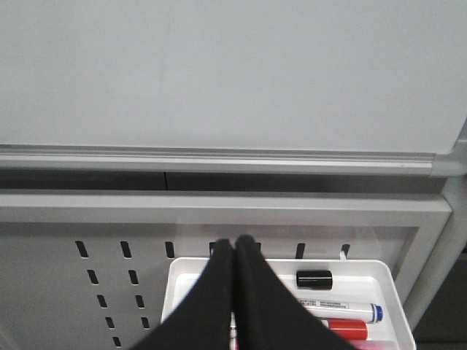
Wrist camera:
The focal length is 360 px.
If an object sitting exactly at the photo's centre swapped places with the white tray @ (360, 281), which way would that object move, right or left?
Answer:
Right
The white tray @ (360, 281) never gets reached by a sideways scan starting at the image centre if the scan goes which way, right or left?
Answer:
Left
If x were measured leftward from the right edge, which of the black cap @ (309, 278) and the image centre would have the higher x, the centre or the object?
Answer:
The centre
Swiping the black cap @ (309, 278) toward the gripper: left or right, from the camera's view?
Answer:
Left
